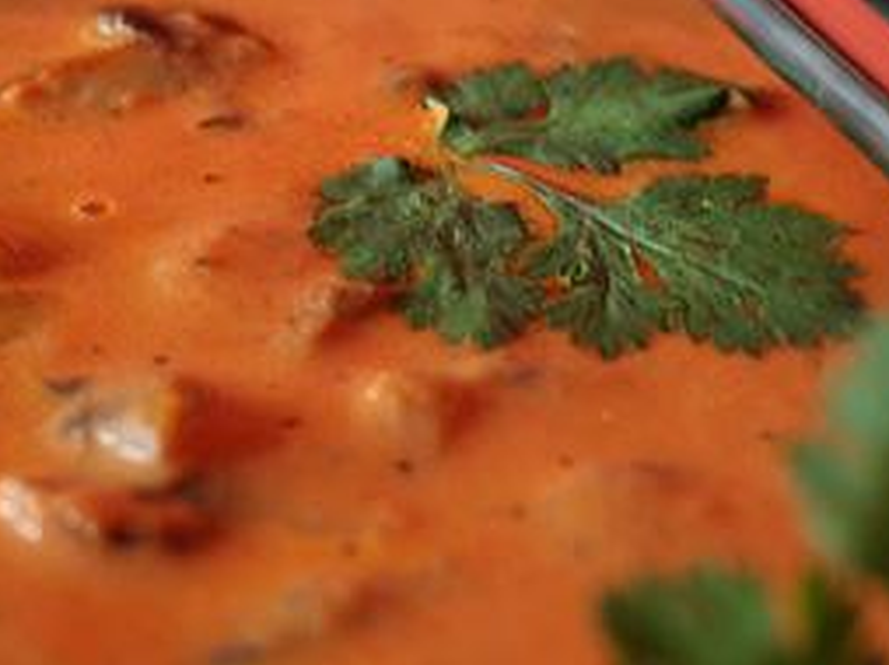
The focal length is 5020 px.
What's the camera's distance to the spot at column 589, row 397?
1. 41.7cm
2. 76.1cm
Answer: 1. 41.7cm
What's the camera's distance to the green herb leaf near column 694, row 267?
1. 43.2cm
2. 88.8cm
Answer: 1. 43.2cm
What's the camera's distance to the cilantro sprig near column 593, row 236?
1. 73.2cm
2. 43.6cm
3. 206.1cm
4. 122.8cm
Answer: 2. 43.6cm
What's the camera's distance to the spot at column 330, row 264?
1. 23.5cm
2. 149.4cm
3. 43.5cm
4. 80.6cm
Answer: 3. 43.5cm
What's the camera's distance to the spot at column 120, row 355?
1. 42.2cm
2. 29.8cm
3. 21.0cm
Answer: 1. 42.2cm
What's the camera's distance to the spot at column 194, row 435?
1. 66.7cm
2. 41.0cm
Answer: 2. 41.0cm
